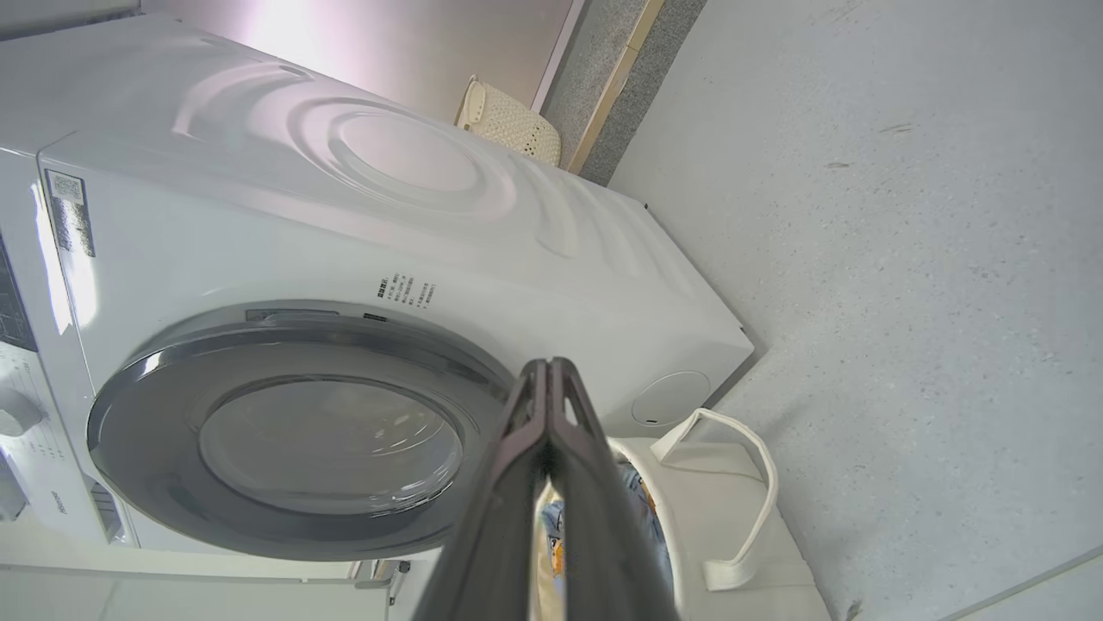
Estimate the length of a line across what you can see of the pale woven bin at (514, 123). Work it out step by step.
Real size ≈ 24.6 cm
Opposite edges: (463, 100), (560, 144)
Size in the image = √((560 − 463)² + (144 − 100)²) = 107 px
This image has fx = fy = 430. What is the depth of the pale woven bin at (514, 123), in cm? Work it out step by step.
Depth = focal length × real size ÷ size in the image = 430 × 24.6 ÷ 107 = 98.9 cm
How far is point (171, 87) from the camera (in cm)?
38.0
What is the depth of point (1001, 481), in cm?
33.1
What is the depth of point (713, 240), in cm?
70.6
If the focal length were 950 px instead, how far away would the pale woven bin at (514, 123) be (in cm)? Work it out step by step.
Depth = focal length × real size ÷ size in the image = 950 × 24.6 ÷ 107 = 218.4 cm
